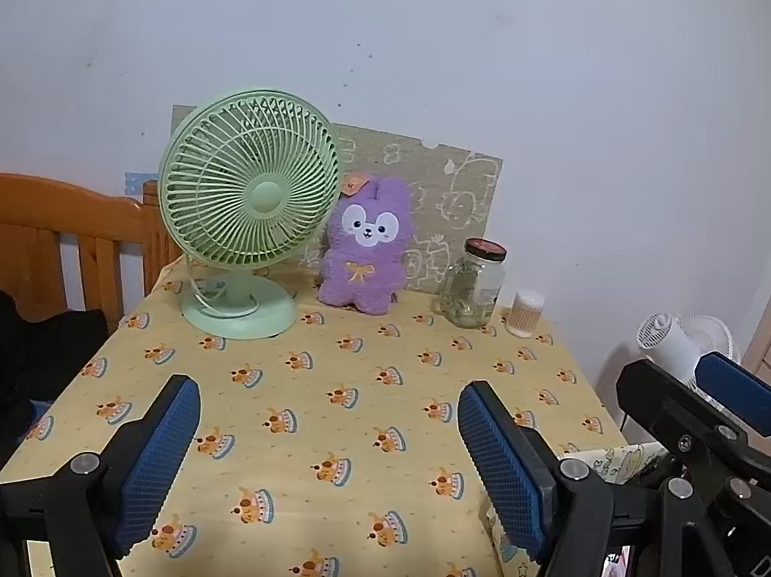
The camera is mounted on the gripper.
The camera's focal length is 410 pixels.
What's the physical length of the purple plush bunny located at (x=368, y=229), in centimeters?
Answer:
21.6 cm
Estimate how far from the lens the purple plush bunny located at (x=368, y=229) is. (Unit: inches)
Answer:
25.4 in
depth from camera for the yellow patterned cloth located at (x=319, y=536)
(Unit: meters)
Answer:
0.293 m
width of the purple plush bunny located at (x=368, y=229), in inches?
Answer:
4.9 in
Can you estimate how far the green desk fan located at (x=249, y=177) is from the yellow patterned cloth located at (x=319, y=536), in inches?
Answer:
13.8 in
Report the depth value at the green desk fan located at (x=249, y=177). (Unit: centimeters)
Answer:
41.9 cm
